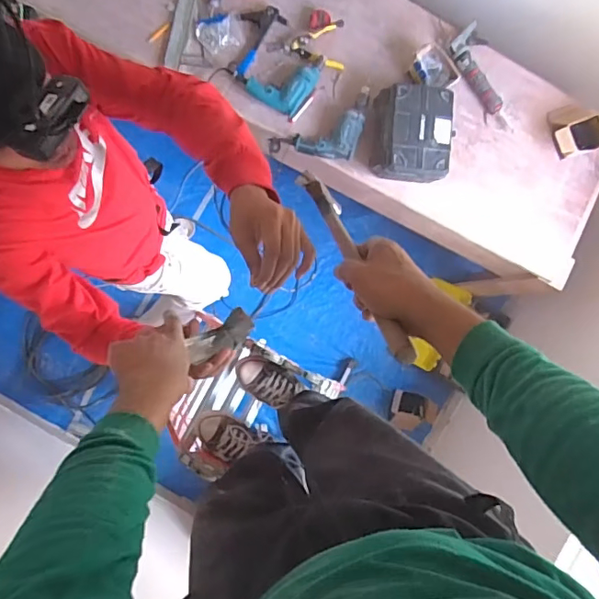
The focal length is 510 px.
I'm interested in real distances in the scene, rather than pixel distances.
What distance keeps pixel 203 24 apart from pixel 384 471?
137.2 cm

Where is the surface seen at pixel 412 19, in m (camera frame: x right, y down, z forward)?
(0.350, -0.864, 1.609)

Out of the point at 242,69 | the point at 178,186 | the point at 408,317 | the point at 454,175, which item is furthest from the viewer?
the point at 178,186

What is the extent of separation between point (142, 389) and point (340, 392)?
66.46 inches

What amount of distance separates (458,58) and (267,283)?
136.7 cm

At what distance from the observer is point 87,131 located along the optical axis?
859 mm

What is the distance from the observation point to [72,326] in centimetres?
89.8

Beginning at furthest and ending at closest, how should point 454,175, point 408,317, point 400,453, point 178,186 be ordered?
point 178,186 > point 454,175 > point 400,453 > point 408,317

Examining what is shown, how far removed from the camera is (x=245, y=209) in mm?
592

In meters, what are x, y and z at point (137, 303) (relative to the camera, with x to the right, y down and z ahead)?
(-0.659, 0.017, 2.075)

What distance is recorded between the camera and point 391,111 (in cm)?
149.2

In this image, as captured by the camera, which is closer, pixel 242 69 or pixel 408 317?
pixel 408 317

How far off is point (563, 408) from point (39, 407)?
6.896ft

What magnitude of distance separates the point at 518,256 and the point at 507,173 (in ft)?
0.909

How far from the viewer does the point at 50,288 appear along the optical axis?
85.0 centimetres

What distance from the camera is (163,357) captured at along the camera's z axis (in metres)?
0.568

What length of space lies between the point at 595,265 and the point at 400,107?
32.28 inches

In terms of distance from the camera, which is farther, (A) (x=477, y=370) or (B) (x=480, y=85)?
(B) (x=480, y=85)

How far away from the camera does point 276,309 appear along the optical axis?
2226 millimetres

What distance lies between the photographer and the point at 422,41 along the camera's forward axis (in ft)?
5.257

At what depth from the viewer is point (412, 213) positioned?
171.5 cm

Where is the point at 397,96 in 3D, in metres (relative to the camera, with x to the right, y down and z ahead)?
(0.279, -0.581, 1.482)

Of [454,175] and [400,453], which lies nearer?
[400,453]
